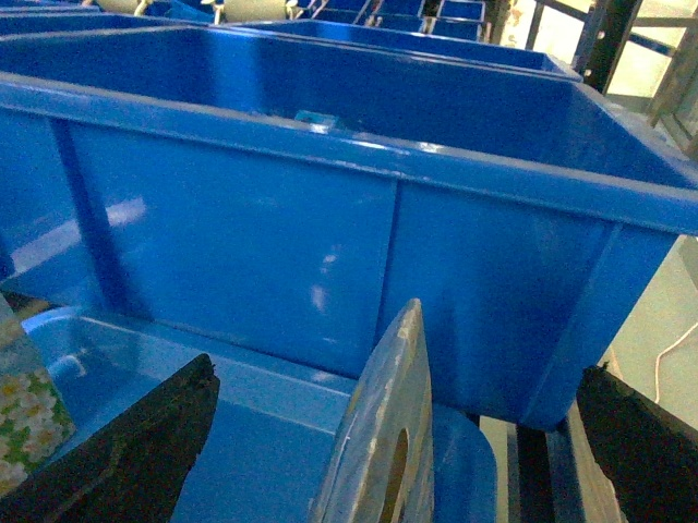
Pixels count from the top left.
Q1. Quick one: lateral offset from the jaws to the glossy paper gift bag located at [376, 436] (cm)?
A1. 0.4 to the left

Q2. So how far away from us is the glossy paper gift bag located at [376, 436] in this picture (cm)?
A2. 9.9

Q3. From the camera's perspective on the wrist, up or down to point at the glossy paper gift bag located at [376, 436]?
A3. down

